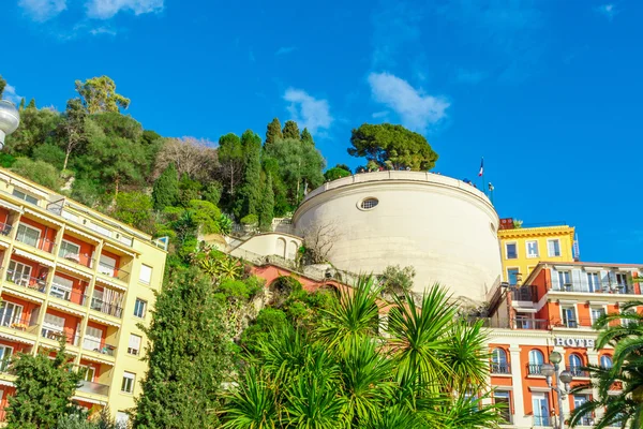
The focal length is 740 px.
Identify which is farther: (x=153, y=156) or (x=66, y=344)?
(x=153, y=156)

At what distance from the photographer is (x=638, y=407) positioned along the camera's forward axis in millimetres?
22438

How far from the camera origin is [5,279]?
31.4 metres

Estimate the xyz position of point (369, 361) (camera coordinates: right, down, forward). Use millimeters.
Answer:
(1156, 3573, 17906)

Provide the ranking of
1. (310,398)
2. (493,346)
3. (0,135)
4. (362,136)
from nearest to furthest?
1. (0,135)
2. (310,398)
3. (493,346)
4. (362,136)

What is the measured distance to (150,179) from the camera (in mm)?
65375

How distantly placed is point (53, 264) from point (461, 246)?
28801mm

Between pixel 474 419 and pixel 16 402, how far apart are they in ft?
35.4

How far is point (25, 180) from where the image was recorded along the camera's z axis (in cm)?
3572

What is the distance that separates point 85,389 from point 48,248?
681cm

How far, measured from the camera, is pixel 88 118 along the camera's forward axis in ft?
205

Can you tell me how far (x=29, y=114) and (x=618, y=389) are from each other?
1977 inches

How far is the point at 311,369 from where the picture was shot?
17.8m

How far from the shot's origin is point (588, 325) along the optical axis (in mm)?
40562

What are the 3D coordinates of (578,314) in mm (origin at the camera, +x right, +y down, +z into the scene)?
(14250, 5563, 41000)

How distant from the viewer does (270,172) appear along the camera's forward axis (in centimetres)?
6462

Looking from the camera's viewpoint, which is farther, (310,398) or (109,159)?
(109,159)

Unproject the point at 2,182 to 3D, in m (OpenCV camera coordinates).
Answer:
(-14.60, -1.45, 33.81)

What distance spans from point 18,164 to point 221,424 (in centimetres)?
4004

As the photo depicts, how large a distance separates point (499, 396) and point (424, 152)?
37.8 meters

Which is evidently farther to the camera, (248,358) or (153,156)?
(153,156)

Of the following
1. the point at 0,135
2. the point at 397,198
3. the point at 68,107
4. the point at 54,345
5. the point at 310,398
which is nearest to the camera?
the point at 0,135

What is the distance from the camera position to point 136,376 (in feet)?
114
